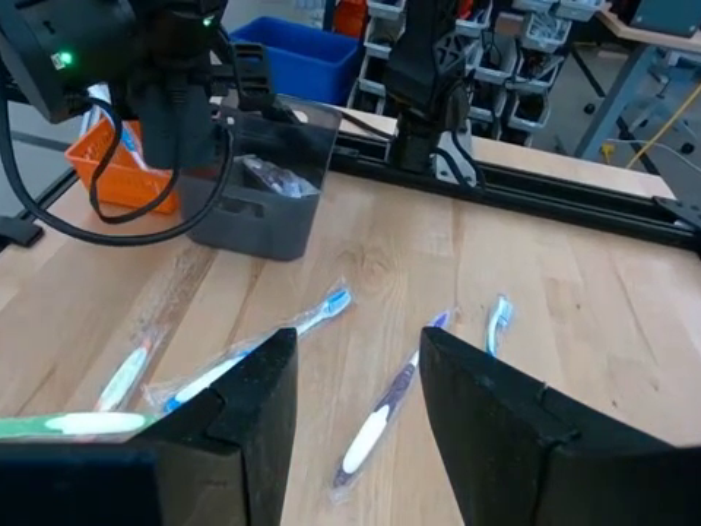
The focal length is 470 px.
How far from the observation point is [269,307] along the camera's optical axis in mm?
416

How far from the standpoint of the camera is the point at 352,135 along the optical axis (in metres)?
0.64

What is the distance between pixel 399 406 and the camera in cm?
36.6

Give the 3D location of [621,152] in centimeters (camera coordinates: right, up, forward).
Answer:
(151.4, 62.0, 277.2)

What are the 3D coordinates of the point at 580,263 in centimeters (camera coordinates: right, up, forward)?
(25.4, -0.1, 54.7)

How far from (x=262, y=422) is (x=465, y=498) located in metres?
0.04

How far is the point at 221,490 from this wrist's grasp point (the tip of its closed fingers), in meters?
0.06

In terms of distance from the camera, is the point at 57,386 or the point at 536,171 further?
the point at 536,171

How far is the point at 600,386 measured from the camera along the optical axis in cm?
41.9

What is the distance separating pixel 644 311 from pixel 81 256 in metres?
0.56

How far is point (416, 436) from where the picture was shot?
351mm

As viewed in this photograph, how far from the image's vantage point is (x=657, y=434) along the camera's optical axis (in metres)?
0.39

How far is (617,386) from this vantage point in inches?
16.64

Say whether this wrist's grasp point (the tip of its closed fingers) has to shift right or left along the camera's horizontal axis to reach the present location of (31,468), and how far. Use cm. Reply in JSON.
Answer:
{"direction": "left", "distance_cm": 2.5}

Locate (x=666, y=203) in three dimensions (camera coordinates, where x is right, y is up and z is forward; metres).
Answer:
(0.402, 0.076, 0.635)

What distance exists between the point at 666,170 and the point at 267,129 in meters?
2.92

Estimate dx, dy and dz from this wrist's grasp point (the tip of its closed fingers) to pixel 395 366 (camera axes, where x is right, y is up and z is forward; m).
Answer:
(0.034, -0.066, 0.284)

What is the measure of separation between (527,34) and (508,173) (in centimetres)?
157.2

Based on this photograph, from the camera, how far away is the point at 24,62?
213 millimetres

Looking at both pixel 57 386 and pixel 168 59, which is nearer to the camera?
pixel 168 59

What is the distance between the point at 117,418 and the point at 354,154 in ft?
1.37

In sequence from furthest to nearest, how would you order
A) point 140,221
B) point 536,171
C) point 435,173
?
point 536,171 > point 435,173 > point 140,221

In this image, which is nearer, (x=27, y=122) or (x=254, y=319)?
(x=254, y=319)

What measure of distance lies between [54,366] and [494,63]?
83.37 inches

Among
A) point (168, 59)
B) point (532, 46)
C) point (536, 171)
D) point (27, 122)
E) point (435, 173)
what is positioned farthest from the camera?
point (27, 122)

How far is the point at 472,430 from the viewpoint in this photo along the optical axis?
0.265 ft

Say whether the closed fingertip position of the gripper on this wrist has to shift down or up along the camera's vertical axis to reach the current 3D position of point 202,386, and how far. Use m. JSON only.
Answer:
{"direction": "down", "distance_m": 0.071}
